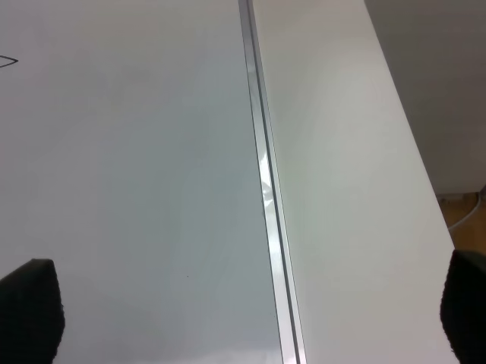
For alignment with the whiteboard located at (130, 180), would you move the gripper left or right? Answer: left
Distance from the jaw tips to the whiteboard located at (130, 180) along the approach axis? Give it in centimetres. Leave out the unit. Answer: 31.1
